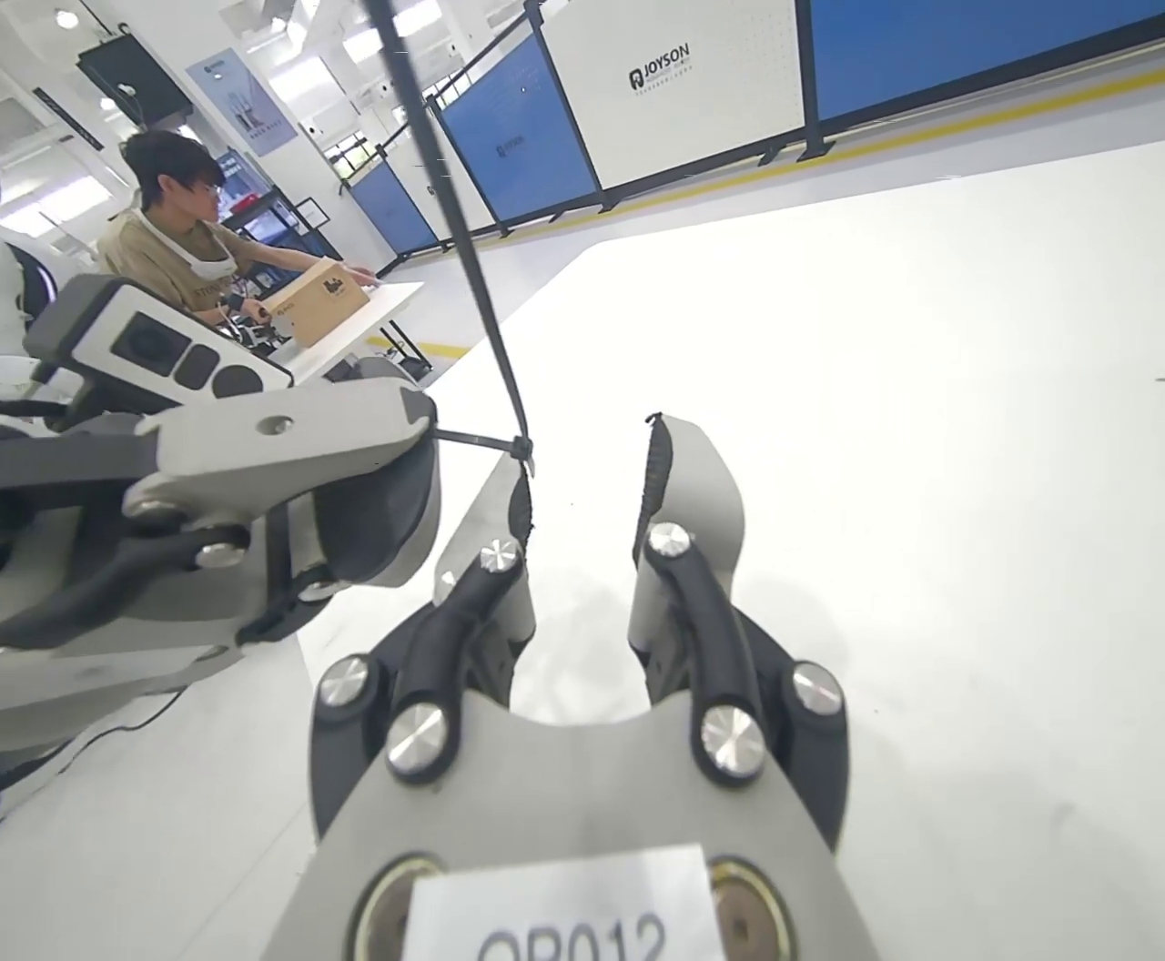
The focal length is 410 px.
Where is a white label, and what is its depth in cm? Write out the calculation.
Position in the image: (570, 909)
Endpoints: (410, 902), (713, 902)
Apparent span = 713 - 410 = 303 px
Physical span: about 3.3 cm
Depth = focal length * physical span / apparent span = 410 * 3.3 / 303 = 4.5 cm
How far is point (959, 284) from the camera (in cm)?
25.4
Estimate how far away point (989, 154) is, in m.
1.327
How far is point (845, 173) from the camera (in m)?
1.673
